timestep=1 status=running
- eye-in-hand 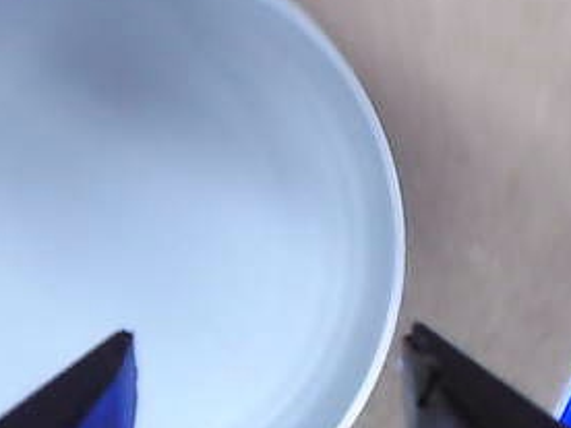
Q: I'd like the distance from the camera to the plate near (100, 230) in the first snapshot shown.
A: About 31.6 cm.
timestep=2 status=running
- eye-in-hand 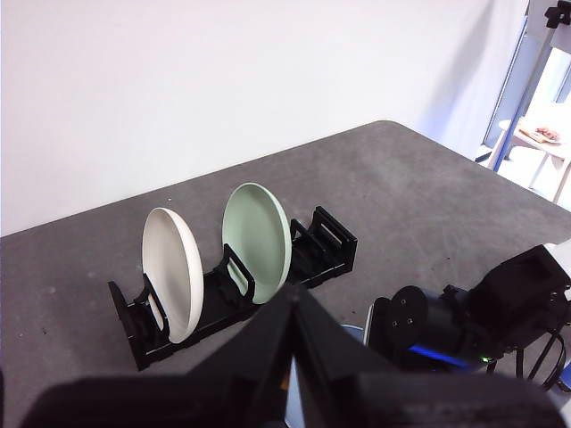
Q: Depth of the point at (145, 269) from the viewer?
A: It's about 64.8 cm away.
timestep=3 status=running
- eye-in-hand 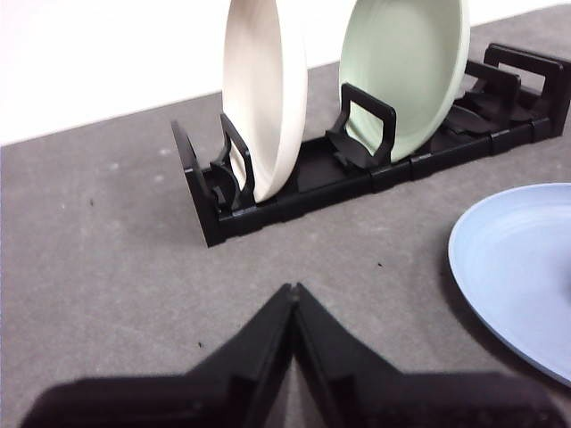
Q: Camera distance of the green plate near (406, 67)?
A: Somewhere near 40.7 cm.
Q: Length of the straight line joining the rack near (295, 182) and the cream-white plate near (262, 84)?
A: Estimated: 11.0 cm.
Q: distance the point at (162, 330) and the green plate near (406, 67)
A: About 33.0 cm.
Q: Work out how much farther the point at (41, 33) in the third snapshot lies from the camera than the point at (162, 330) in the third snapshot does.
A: The point at (41, 33) in the third snapshot sits 29.2 cm further back.
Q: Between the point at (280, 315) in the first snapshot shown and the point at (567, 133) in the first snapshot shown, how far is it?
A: Straight line: 10.7 cm.
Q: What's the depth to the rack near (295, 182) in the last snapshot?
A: Close to 36.3 cm.
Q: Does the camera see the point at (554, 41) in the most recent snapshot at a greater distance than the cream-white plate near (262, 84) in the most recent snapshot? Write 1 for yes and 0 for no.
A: 1
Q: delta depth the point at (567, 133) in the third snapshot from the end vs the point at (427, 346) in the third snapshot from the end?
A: Approximately 16.8 cm.
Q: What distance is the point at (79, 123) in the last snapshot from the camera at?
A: Somewhere near 66.2 cm.
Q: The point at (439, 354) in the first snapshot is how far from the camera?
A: Its depth is about 12.0 cm.
